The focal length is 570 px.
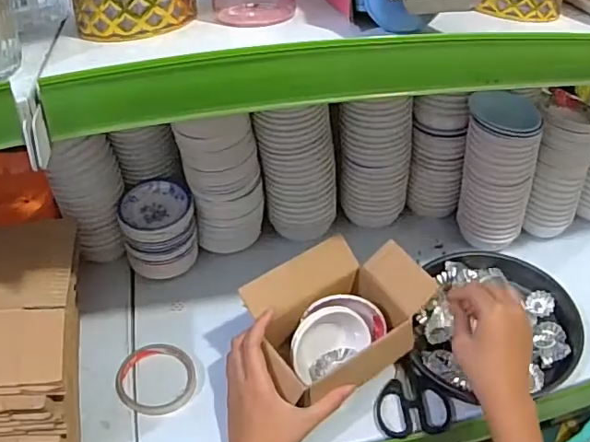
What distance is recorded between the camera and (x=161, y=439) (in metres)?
0.53

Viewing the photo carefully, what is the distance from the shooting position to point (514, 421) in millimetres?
429

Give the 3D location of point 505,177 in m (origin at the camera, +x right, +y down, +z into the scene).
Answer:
(0.258, -0.053, 0.658)

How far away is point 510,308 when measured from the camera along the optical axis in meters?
0.47

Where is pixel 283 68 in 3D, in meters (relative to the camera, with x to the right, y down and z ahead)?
(-0.008, -0.101, 0.363)

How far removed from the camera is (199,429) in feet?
1.78

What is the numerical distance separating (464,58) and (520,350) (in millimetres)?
256

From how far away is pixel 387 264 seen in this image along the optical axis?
56.9 centimetres

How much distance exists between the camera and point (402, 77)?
38.5 cm

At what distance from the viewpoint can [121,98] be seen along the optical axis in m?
0.35

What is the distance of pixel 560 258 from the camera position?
705 mm

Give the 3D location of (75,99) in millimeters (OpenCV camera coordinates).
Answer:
(-143, -79, 343)

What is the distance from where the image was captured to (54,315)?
47.8 cm
